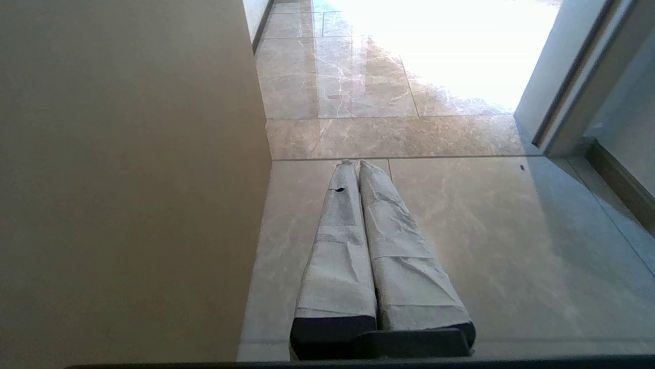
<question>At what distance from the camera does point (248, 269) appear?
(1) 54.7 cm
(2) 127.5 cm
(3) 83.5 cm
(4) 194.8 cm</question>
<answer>3</answer>
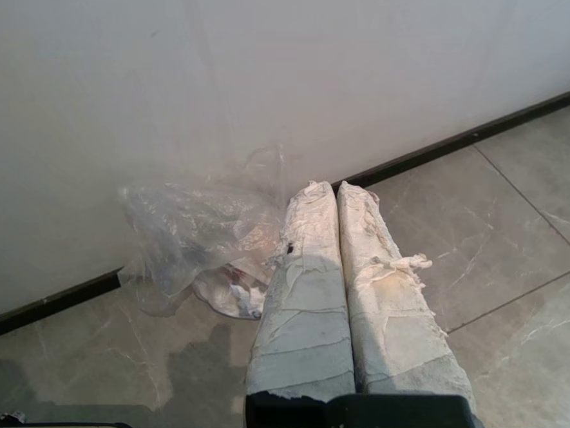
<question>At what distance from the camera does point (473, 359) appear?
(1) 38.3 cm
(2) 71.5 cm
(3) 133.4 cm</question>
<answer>2</answer>
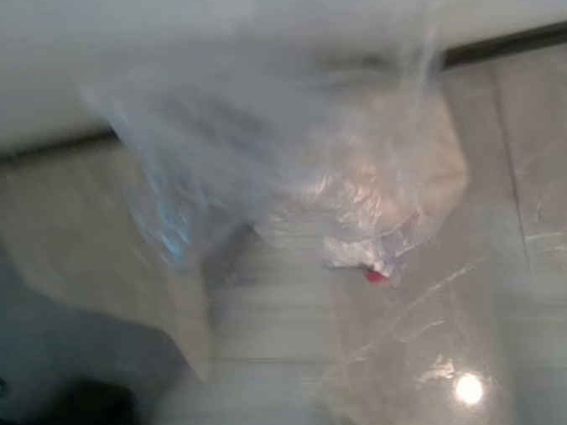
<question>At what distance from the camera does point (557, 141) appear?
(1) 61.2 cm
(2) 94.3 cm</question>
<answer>1</answer>
